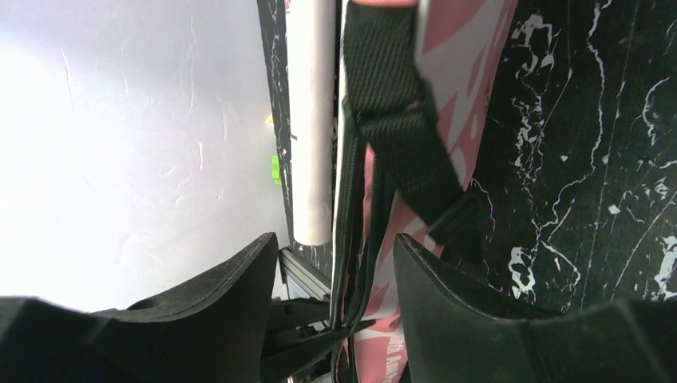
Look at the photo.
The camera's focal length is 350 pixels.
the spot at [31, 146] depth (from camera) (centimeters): 55.4
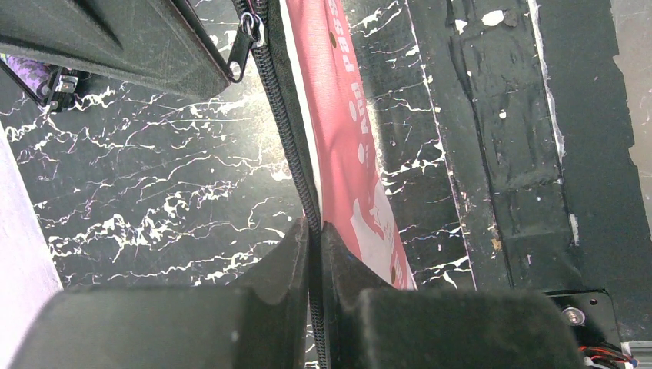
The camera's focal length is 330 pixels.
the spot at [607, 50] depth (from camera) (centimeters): 28.4
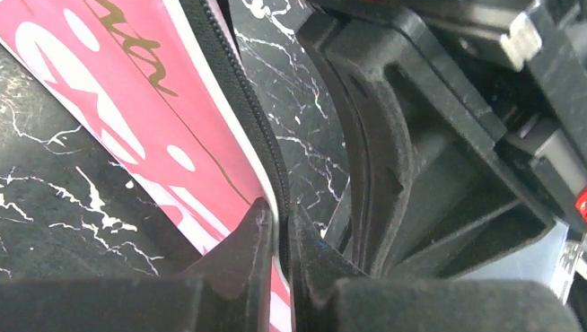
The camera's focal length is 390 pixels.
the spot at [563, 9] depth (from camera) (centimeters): 9.4
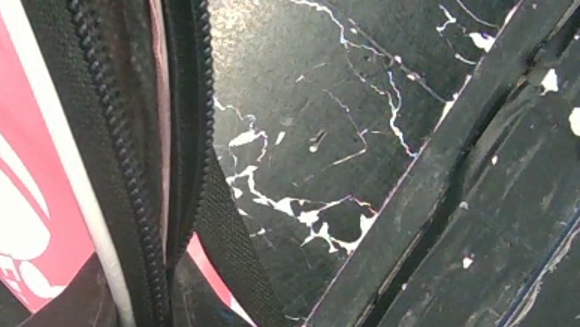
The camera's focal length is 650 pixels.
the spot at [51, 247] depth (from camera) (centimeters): 24.8
